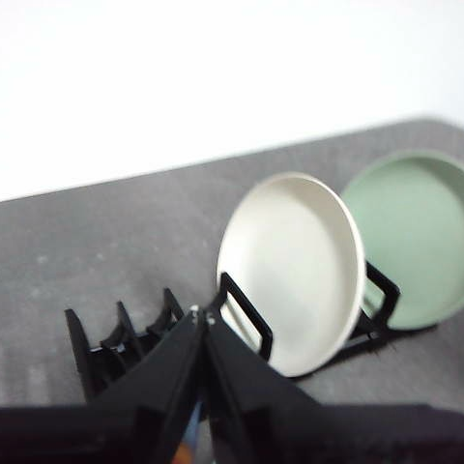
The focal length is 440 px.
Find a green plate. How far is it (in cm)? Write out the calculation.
Position in the image: (421, 210)
Edge pixels: (399, 153), (457, 310)
Apparent size = sqrt((457 - 399)^2 + (310 - 153)^2) = 167 px
Real size: about 19.4 cm
Distance = focal length * real size / apparent size = 440 * 19.4 / 167 = 51.1 cm
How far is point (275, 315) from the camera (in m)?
0.457
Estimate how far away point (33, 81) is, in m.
0.678
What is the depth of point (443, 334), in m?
0.512
